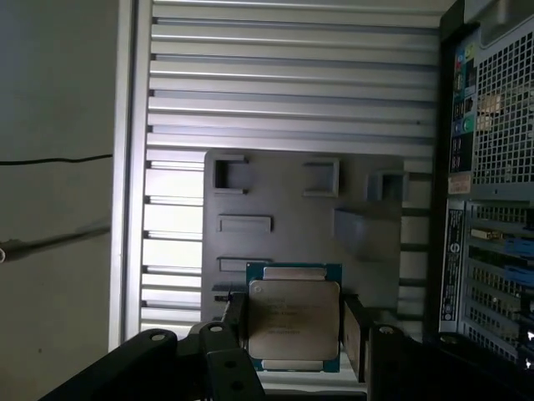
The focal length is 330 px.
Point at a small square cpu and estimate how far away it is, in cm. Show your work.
Location: (294, 298)
Edge pixels: (292, 370), (294, 264)
Size in the image = sqrt((294 - 292)^2 + (370 - 264)^2) = 106 px
Real size ≈ 5.1 cm
Distance = focal length * real size / size in the image = 330 * 5.1 / 106 = 15.9 cm
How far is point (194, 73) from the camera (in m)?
0.36
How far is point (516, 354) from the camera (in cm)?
25.5
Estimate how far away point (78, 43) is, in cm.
119.8
